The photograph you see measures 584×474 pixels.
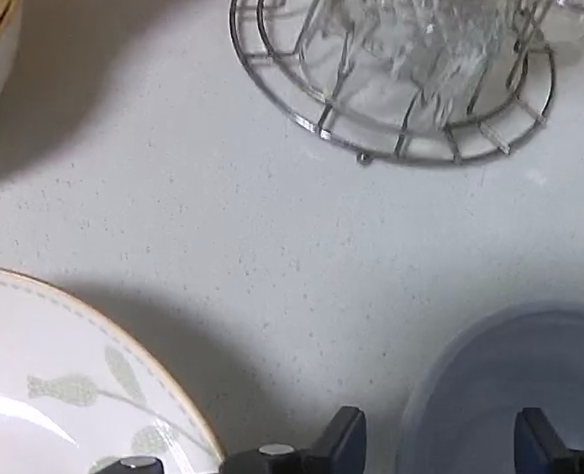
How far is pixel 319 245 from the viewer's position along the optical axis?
0.811 ft

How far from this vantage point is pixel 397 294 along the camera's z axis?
0.790ft

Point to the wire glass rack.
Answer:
(409, 144)

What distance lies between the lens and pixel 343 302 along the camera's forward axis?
23.6 centimetres

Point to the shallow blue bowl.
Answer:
(560, 422)

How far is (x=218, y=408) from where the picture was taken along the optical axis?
21.3 centimetres

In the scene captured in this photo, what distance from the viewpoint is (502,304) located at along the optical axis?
0.24 meters

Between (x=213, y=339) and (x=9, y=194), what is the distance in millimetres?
106

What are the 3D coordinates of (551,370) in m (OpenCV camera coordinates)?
(0.090, 0.047, 0.203)

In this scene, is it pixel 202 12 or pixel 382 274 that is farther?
pixel 202 12

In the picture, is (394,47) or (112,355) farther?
(394,47)

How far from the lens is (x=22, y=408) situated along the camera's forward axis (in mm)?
188

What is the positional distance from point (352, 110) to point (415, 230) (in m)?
0.06

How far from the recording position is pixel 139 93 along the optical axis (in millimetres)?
273

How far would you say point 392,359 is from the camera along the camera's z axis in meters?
0.23

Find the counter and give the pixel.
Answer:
(241,220)

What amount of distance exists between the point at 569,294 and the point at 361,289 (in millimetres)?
91

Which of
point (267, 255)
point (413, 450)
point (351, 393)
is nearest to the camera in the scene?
point (413, 450)

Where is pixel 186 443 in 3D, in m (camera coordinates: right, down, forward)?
(-0.030, 0.054, 0.160)

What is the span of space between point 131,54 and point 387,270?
156mm
